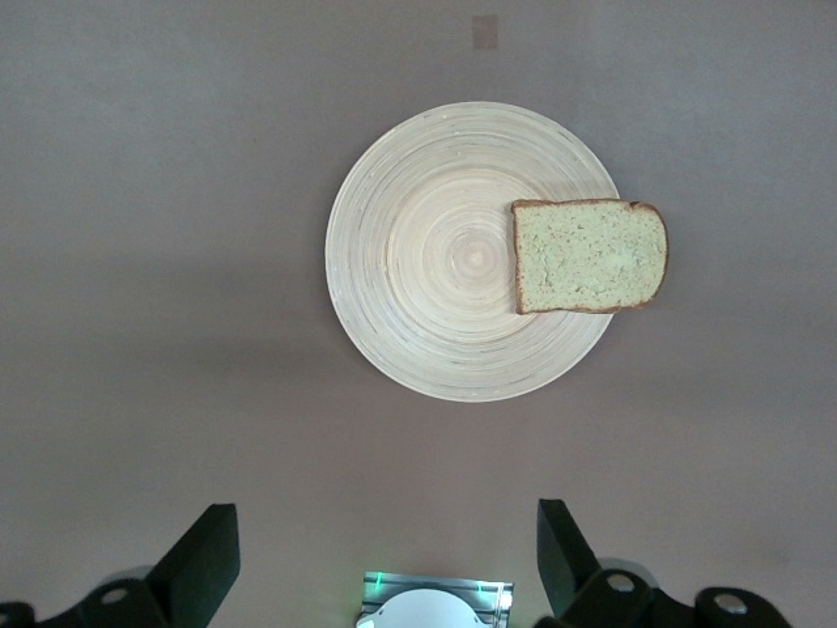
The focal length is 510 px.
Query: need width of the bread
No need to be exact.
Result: 0.14 metres.
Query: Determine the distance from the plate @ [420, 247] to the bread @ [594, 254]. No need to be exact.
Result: 0.18 metres.
